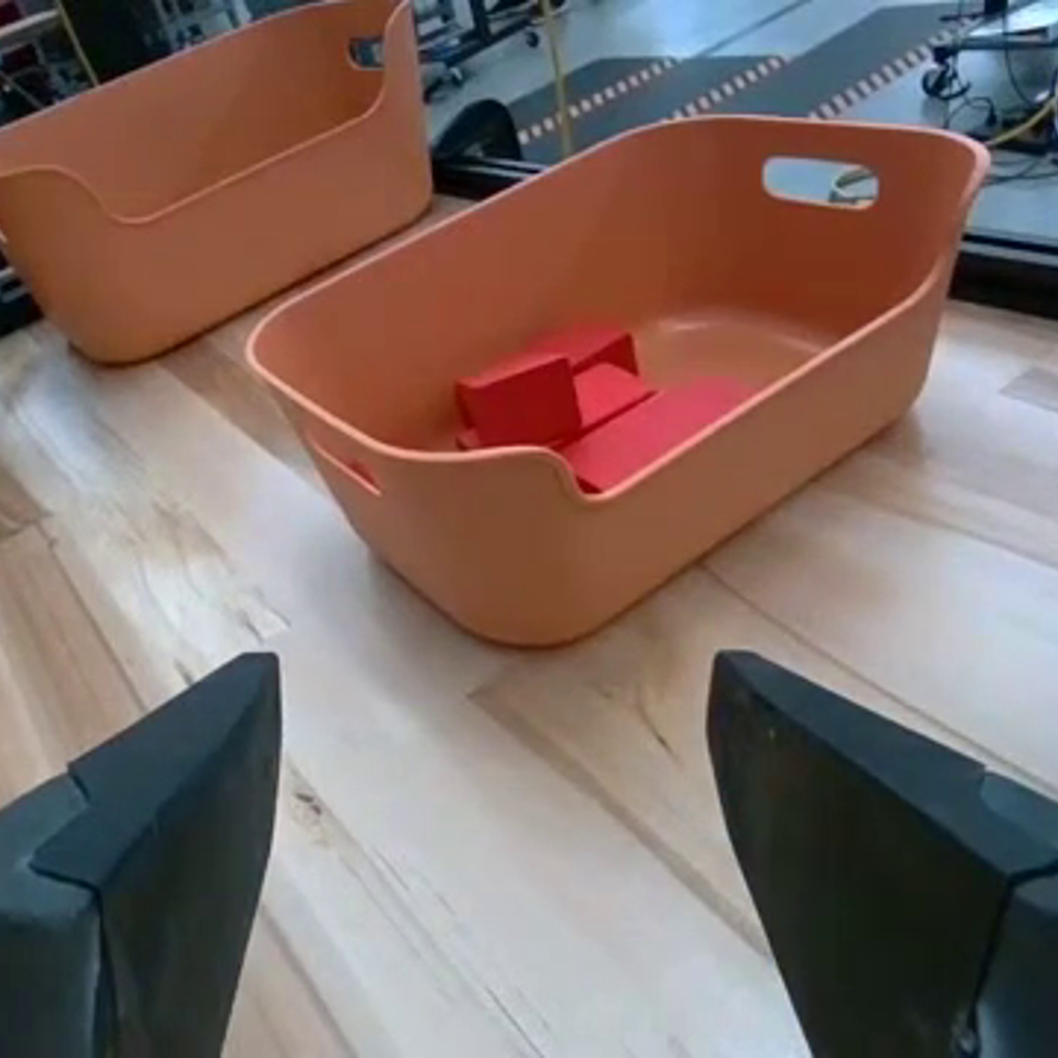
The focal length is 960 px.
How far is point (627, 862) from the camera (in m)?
0.216
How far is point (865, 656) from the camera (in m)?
0.242
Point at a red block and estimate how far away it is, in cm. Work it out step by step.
Location: (518, 407)
Edge pixels: (460, 404), (574, 397)
Size in the image = √((574 − 460)² + (404 − 397)²) = 114 px
Actual size ≈ 3.7 cm
Depth = focal length × actual size ÷ size in the image = 960 × 3.7 ÷ 114 = 31.2 cm
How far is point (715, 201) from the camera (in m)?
0.382
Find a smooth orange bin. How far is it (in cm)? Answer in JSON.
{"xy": [774, 292], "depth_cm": 36.8}
